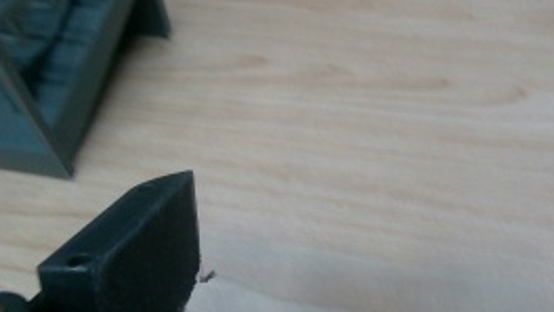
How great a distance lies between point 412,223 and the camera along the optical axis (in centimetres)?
15.0

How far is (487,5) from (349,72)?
99mm

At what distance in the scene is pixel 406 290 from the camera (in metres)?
0.135

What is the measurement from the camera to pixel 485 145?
17.1cm

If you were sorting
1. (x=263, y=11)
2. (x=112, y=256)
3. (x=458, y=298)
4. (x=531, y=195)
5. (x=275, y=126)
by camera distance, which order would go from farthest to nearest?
(x=263, y=11) > (x=275, y=126) > (x=531, y=195) > (x=458, y=298) > (x=112, y=256)

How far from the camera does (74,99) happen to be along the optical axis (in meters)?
0.177

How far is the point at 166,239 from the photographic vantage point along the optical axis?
0.080 m

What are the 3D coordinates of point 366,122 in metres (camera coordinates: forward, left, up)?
(0.185, -0.037, 0.014)

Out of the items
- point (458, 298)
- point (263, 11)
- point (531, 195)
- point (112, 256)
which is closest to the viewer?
point (112, 256)

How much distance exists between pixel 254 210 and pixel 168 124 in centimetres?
5.8

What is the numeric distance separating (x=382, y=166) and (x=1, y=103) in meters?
0.143

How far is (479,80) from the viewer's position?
0.197 meters

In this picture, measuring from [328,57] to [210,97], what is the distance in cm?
5.8

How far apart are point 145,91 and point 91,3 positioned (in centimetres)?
3.9

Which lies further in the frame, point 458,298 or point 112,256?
point 458,298

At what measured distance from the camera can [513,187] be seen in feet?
0.512

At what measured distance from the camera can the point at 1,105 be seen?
0.182 metres

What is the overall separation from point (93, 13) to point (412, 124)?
0.438 feet

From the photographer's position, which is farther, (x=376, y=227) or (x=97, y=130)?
(x=97, y=130)

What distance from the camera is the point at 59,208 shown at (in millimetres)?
169

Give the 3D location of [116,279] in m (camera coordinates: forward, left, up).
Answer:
(0.066, 0.022, -0.017)

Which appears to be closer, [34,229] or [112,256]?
[112,256]

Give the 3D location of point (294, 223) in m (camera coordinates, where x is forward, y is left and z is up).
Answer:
(0.155, -0.006, -0.023)
